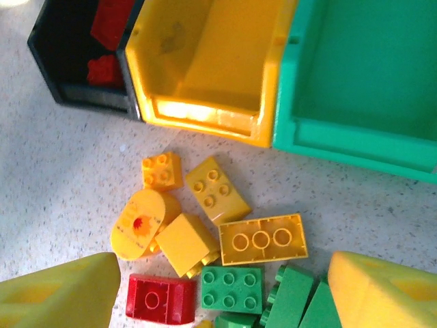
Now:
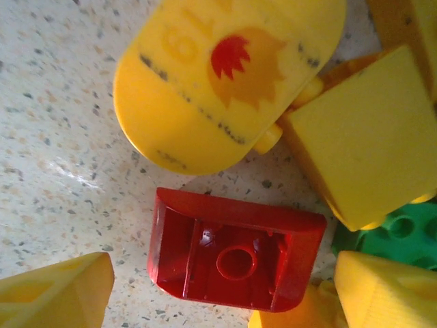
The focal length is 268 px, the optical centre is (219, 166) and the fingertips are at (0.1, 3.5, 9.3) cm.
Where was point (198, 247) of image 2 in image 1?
[137, 292]
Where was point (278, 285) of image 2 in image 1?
[167, 310]
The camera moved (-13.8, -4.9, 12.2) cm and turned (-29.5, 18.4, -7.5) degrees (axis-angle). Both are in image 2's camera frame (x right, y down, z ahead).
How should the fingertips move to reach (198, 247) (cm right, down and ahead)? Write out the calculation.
Same point in image 1: (137, 292)
Lens distortion: small
Without the rotation = (137, 292) rotated by (29.5, -18.4, 7.5) degrees = (33, 135)
Parallax in x = 33 - 198 = -165 px
Pixels from centre = 33 - 219 = -186 px
Depth = (focal length · move right - pixels from centre · move ahead) / parallax = (268 · (-13.8) - (-186) · 12.2) / (-165) = (-3698.4 - (-2269.2)) / (-165) = -1429.2 / (-165) = 8.7 cm
Right of the camera = (x - centre x) · depth / focal length = (198 - 219) · 8.7 / 268 = -0.7 cm
Down from the camera = (y - centre y) · depth / focal length = (247 - 166) · 8.7 / 268 = 2.6 cm
Offset = (right, down, depth) - fingertips = (-0.7, 2.6, 8.7) - (0.1, 3.5, 9.3) = (-0.8, -0.9, -0.6) cm
Would the fingertips close on that exact spot? maybe
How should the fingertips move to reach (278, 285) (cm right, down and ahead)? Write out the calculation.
Same point in image 1: (167, 310)
Lens distortion: small
Without the rotation = (167, 310) rotated by (29.5, -18.4, 7.5) degrees = (70, 153)
Parallax in x = 70 - 278 = -208 px
Pixels from centre = 70 - 219 = -149 px
Depth = (focal length · move right - pixels from centre · move ahead) / parallax = (268 · (-13.8) - (-149) · 12.2) / (-208) = (-3698.4 - (-1817.8)) / (-208) = -1880.6 / (-208) = 9.0 cm
Right of the camera = (x - centre x) · depth / focal length = (278 - 219) · 9.0 / 268 = 2.0 cm
Down from the camera = (y - centre y) · depth / focal length = (285 - 166) · 9.0 / 268 = 4.0 cm
Offset = (right, down, depth) - fingertips = (2.0, 4.0, 9.0) - (0.1, 3.5, 9.3) = (1.9, 0.5, -0.3) cm
Would the fingertips close on that exact spot? yes
